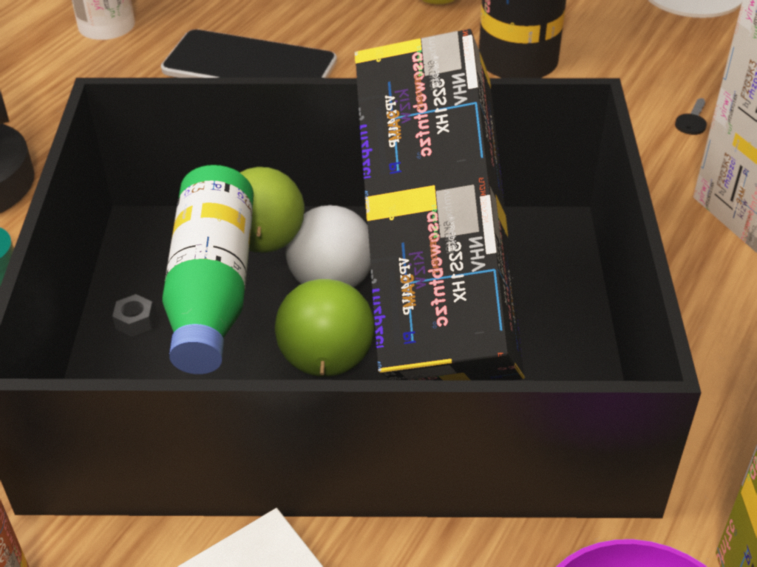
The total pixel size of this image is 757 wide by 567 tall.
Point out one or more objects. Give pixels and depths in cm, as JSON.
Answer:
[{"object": "bottle", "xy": [207, 265], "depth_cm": 65.5}, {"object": "key", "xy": [692, 120], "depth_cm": 96.8}]

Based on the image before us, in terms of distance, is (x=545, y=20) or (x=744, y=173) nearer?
(x=744, y=173)

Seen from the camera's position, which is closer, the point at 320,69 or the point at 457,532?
the point at 457,532

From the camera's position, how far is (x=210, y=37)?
1.061m

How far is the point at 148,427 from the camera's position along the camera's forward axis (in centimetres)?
62.2

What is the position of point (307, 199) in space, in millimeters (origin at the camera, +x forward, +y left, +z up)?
(885, 57, 67)

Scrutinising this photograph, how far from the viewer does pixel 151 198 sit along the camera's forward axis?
886mm

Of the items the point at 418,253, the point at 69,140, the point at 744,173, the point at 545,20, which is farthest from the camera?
the point at 545,20

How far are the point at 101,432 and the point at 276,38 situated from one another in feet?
1.823

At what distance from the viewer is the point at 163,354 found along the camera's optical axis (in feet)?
2.546

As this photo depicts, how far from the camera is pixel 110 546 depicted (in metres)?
0.668

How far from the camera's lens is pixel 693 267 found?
0.840m

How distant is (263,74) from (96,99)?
0.229 meters

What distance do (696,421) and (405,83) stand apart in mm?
296

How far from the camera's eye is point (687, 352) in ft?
2.026

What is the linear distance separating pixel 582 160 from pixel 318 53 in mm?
307

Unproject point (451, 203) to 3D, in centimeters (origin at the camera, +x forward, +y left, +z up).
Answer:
(63.8, -4.2, 4.6)

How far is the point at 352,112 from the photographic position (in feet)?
2.707
